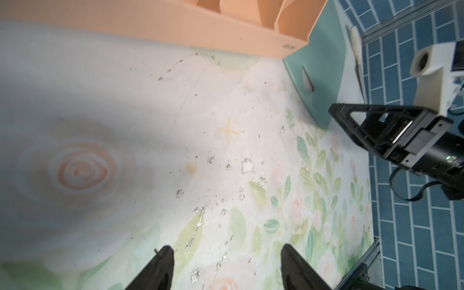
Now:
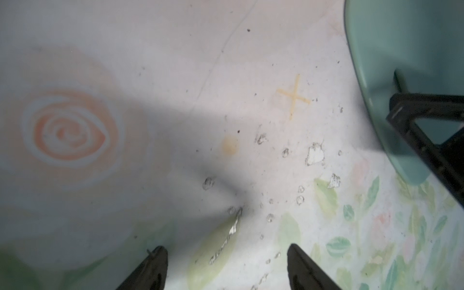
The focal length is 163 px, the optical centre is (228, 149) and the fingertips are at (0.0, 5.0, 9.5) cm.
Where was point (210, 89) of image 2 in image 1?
[175, 132]
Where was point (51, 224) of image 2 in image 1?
[69, 237]
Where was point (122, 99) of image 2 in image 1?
[118, 144]
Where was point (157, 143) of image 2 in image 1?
[143, 170]
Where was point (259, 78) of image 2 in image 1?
[205, 122]
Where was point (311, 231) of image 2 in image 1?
[252, 217]
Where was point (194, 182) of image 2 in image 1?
[170, 194]
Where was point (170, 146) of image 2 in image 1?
[152, 171]
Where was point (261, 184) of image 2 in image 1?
[214, 189]
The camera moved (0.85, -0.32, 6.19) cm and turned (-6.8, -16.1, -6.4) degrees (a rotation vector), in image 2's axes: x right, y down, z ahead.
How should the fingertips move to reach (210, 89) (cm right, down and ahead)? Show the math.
In image 1: (175, 132)
Lens distortion: small, but non-square pixels can throw off triangulation
Estimated depth ≈ 9.9 cm
Right of the camera = (x − centre x) × depth ÷ focal length = (210 − 228) × 9.9 ÷ 163 = -1.1 cm
Down from the camera = (y − centre y) × depth ÷ focal length = (89 − 149) × 9.9 ÷ 163 = -3.6 cm
Offset = (right, down, depth) − fingertips = (-1.1, -3.6, 9.9) − (0.0, 5.0, 9.5) = (-1.1, -8.6, 0.4) cm
Between the fingers? no
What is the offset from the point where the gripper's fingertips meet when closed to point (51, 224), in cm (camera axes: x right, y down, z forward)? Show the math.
In image 1: (69, 237)
Lens distortion: small
Without the rotation = (69, 237) rotated by (6.8, 16.1, 6.4) degrees = (140, 188)
Shift in x = 140 − 51 = 89 px
Pixels from centre = 140 − 228 = -88 px
Depth = (focal length × move right − pixels from centre × move ahead) ÷ shift = (163 × 0.85 − (-88) × 6.19) ÷ 89 = (138.55 − (-544.72)) ÷ 89 = 683.27 ÷ 89 = 7.7 cm
Right of the camera ≈ -8.4 cm
Down from the camera ≈ 3.3 cm
Offset = (right, down, depth) − fingertips = (-8.4, 3.3, 7.7) − (0.0, 5.0, 9.5) = (-8.4, -1.7, -1.8) cm
Between the fingers? no
